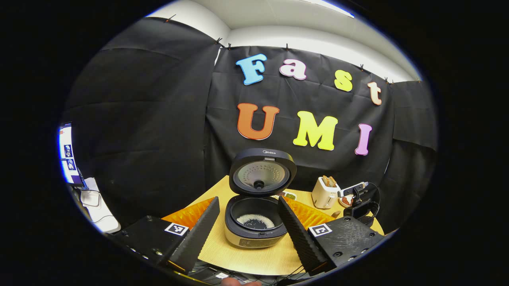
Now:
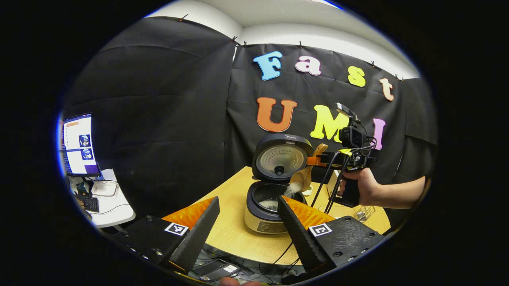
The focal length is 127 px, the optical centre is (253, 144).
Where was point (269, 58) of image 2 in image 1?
[253, 62]
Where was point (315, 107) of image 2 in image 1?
[299, 113]
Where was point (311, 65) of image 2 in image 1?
[296, 69]
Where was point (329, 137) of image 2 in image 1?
[312, 144]
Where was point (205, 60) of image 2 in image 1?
[186, 63]
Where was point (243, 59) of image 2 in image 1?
[225, 62]
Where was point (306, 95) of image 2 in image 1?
[290, 101]
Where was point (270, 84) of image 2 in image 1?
[252, 89]
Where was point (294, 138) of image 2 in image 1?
[273, 153]
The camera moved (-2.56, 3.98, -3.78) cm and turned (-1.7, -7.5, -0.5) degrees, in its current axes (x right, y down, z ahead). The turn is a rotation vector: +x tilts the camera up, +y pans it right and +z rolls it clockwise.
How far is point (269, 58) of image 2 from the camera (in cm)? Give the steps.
Same point in image 1: (253, 62)
Lens distortion: too large to triangulate
Depth by eye ≈ 86.7 cm
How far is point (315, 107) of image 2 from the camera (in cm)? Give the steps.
Same point in image 1: (299, 113)
Lens distortion: too large to triangulate
Depth by eye ≈ 86.3 cm
